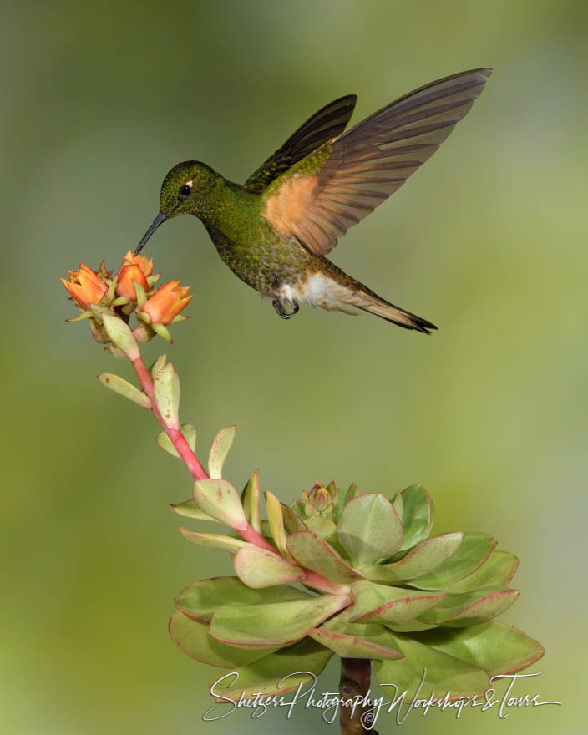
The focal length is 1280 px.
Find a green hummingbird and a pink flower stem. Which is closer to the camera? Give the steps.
Green hummingbird: at (319, 196), depth: about 45.3 cm
Pink flower stem: at (204, 475), depth: about 37.2 cm
Depths: 37.2 < 45.3
Closer: pink flower stem
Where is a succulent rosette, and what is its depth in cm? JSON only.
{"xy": [345, 590], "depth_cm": 37.4}
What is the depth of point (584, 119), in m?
0.57
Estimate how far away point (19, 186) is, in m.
0.58
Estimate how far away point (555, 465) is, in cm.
57.7
